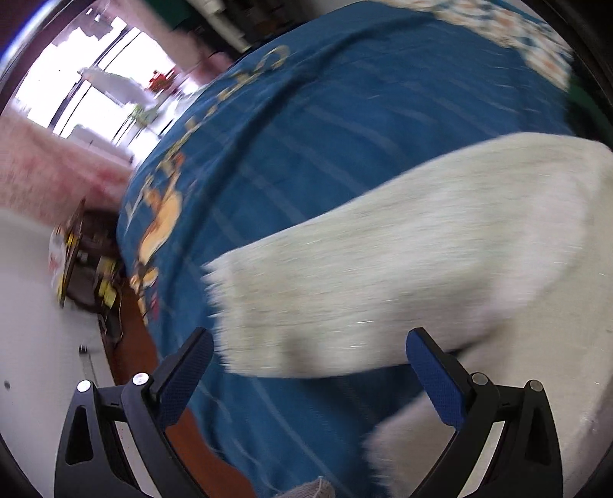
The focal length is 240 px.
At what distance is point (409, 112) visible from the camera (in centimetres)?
19.3

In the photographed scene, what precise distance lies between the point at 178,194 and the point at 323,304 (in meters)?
0.234

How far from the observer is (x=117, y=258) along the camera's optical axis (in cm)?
125.3

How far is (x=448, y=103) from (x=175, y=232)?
0.338 meters

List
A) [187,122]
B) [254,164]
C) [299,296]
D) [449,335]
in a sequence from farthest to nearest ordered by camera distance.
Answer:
[187,122]
[254,164]
[299,296]
[449,335]

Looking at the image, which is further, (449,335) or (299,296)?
(299,296)

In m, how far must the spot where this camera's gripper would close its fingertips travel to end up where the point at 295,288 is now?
0.037

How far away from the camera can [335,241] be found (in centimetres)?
16.8

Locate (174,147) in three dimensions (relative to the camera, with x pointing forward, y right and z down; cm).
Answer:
(29.6, -21.1, -17.4)

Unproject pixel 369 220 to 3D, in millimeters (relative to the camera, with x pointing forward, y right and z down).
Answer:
(163, 43, -27)

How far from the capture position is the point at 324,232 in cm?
17.4

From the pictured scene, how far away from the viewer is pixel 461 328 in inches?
4.68

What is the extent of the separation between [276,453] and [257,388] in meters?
0.061

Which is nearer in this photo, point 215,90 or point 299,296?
point 299,296

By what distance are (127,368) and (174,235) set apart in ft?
4.920

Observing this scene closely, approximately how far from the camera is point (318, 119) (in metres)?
0.225

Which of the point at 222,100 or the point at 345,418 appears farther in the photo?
the point at 222,100

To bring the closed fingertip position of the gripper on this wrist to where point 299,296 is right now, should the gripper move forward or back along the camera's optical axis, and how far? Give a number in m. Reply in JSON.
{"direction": "forward", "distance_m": 0.031}

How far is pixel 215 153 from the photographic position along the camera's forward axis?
9.72 inches

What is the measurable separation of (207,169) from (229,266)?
0.131m

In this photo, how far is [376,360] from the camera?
13.4 centimetres

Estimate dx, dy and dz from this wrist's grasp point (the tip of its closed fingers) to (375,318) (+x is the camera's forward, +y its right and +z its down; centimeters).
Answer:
(0.9, 4.1, 0.2)

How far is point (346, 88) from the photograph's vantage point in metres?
0.227

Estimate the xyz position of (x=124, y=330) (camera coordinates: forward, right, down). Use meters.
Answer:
(1.129, -1.192, 0.466)

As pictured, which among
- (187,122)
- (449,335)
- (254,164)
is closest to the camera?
(449,335)

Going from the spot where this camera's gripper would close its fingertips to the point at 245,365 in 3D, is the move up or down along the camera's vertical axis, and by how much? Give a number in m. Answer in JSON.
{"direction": "down", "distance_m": 0.048}
